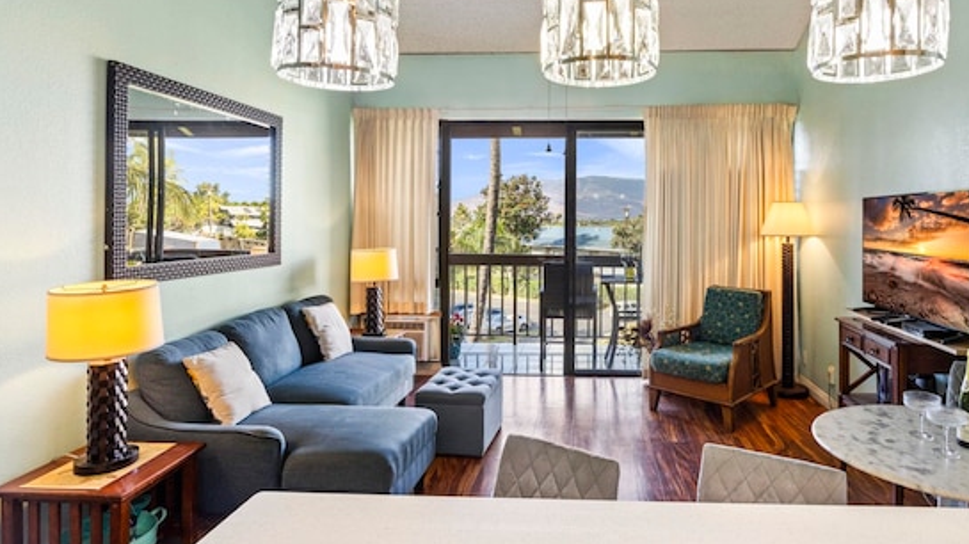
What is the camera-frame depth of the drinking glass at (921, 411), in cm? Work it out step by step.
Edges: (922, 390), (922, 439)
Actual span across the line of sight ≈ 16.7 cm
Apparent span = 439 − 390 = 49 px
Focal length ≈ 550 px
Depth = focal length × actual span ÷ apparent span = 550 × 16.7 ÷ 49 = 187.4 cm
